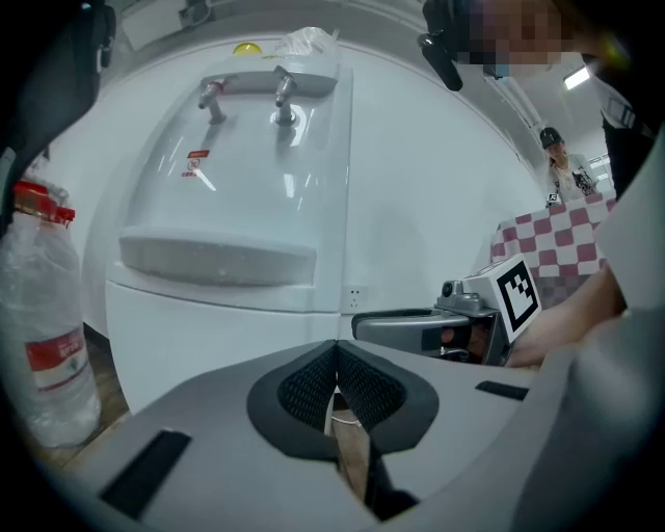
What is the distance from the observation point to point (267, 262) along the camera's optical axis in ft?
0.387

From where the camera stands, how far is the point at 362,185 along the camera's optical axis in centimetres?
47.8

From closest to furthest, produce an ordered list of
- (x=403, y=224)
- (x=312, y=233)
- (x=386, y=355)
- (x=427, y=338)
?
(x=386, y=355) < (x=427, y=338) < (x=312, y=233) < (x=403, y=224)

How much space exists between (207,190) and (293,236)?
0.409 ft

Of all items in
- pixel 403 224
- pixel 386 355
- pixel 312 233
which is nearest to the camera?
pixel 386 355

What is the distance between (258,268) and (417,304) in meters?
0.522

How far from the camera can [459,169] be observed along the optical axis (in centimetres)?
60.9

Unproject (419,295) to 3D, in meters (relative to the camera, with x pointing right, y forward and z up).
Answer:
(0.290, 0.493, -0.102)

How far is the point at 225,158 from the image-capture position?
6.02 inches

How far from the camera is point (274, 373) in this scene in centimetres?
6.2

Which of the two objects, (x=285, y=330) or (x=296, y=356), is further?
(x=285, y=330)

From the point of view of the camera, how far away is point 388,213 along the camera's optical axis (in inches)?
19.25

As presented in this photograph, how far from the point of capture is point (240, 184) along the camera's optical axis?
15.6 cm

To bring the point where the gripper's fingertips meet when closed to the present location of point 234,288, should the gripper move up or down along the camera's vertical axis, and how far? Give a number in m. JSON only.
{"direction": "up", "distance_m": 0.034}

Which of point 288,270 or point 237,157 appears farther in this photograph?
point 237,157

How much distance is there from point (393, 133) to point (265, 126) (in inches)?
24.77

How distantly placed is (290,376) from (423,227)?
601 mm

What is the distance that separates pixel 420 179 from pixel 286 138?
1.884 ft

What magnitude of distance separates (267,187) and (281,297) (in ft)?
0.412

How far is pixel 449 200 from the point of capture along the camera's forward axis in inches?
22.13

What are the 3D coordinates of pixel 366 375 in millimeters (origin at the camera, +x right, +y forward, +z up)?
(17, 73, -59)

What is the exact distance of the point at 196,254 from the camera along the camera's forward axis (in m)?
0.097

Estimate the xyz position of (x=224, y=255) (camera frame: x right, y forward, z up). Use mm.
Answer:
(-81, 103, 8)

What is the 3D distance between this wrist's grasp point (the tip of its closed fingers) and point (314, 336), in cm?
3.9

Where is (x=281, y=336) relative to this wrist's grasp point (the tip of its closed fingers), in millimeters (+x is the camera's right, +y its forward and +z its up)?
(-56, 22, -10)

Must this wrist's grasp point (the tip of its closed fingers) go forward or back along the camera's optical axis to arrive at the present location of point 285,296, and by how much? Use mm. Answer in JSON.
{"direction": "forward", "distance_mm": 20}

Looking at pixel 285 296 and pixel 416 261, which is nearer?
pixel 285 296
